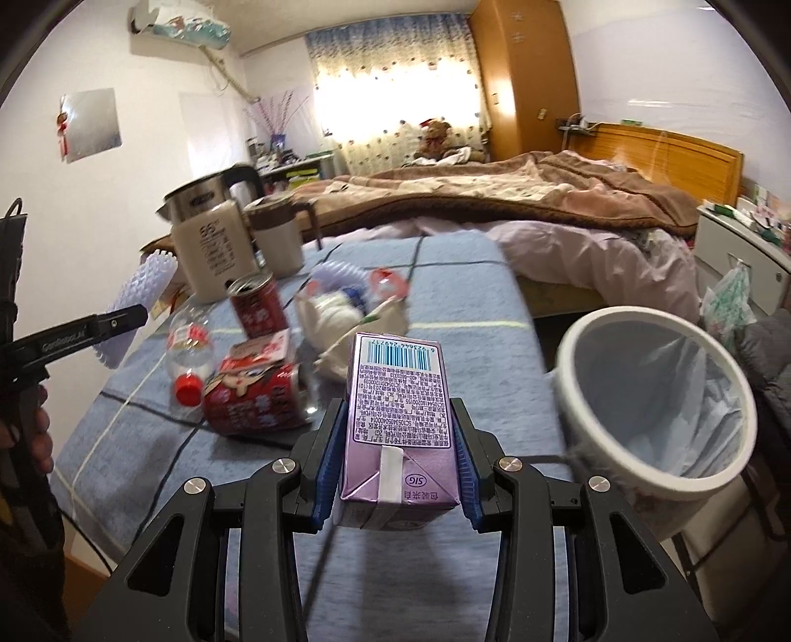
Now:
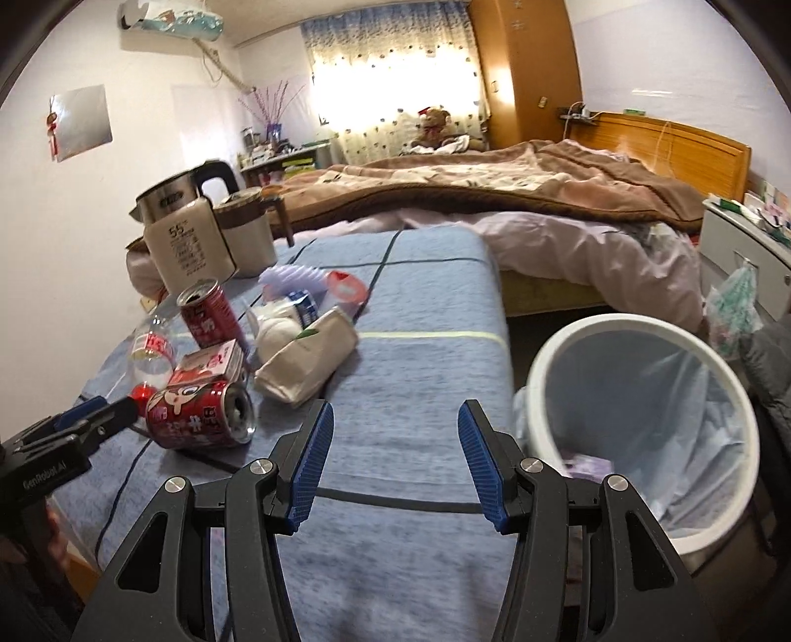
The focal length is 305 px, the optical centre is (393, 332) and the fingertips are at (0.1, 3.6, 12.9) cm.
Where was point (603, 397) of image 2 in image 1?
[616, 380]
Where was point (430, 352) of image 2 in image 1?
[474, 338]
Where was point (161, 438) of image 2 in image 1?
[216, 423]
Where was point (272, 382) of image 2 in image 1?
[338, 363]
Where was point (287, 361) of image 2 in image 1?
[351, 344]
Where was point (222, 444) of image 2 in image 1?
[286, 425]
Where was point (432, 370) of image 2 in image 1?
[478, 352]
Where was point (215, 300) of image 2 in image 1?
[270, 290]
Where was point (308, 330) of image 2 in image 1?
[369, 317]
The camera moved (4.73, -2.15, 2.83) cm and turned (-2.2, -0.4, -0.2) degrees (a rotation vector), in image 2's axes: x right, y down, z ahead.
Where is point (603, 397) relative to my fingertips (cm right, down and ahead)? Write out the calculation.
Match in image 1: (616, 380)
Lens distortion: significant, but it mostly cancels in the depth
Without the rotation = (616, 380) rotated by (2.2, 0.4, 0.2) degrees = (618, 369)
Shift in y = 369 - 397 = -28 px
Pixels from centre = 369 - 332 = 37 px
Depth = (focal length * move down - pixels from centre * move ahead) / shift = (305 * (-2.15) - 37 * 2.83) / (-28) = (-655.75 - 104.71) / (-28) = -760.46 / (-28) = 27.2 cm
Right of the camera ~ 23.2 cm
Down from the camera ~ 7.2 cm
From the fingertips = (right, down, depth) - fingertips = (23.2, 7.2, 27.2) - (0.1, 3.6, 12.9) = (23.1, 3.6, 14.3) cm
Between the fingers? no
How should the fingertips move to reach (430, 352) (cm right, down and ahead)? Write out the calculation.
Match in image 1: (474, 338)
Lens distortion: small
Without the rotation = (474, 338) rotated by (2.2, 0.4, 0.2) degrees = (476, 327)
Shift in x = 476 - 430 = 46 px
Pixels from centre = 476 - 393 = 83 px
Depth = (focal length * move right - pixels from centre * move ahead) / shift = (305 * 4.73 - 83 * 2.83) / 46 = (1442.65 - 234.89) / 46 = 1207.76 / 46 = 26.3 cm
Right of the camera = (x - centre x) * depth / focal length = (430 - 393) * 26.3 / 305 = 3.2 cm
Down from the camera = (y - centre y) * depth / focal length = (352 - 332) * 26.3 / 305 = 1.7 cm
From the fingertips = (right, down, depth) - fingertips = (3.2, 1.7, 26.3) - (0.1, 3.6, 12.9) = (3.1, -1.9, 13.4) cm
Between the fingers? no
